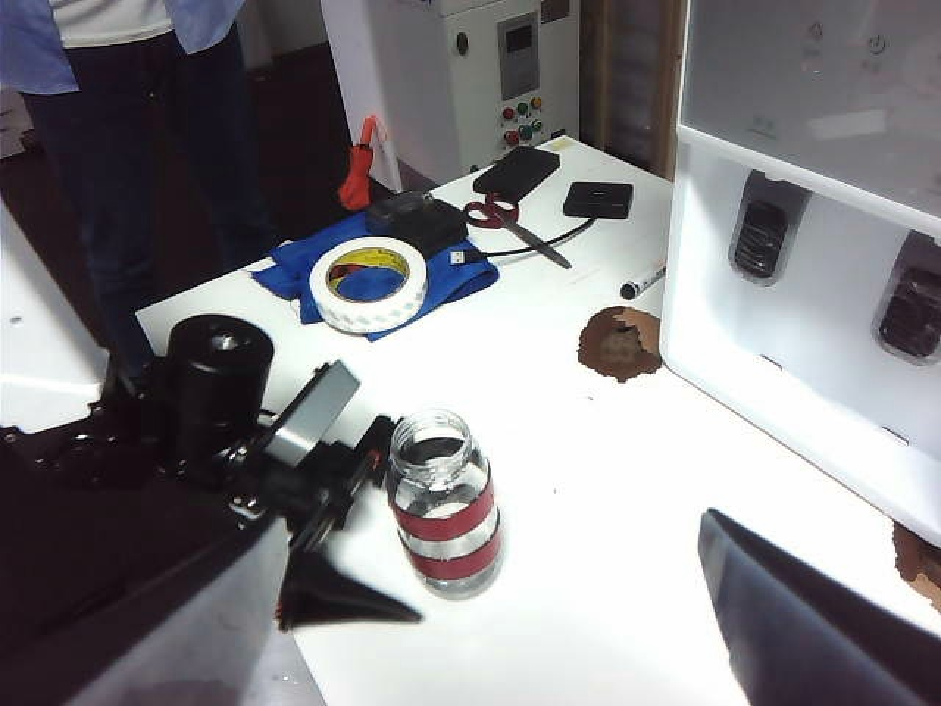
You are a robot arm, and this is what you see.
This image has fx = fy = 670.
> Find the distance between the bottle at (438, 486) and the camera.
37.5cm
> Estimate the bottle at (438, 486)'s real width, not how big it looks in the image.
5.8cm
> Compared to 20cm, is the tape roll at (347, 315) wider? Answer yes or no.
no
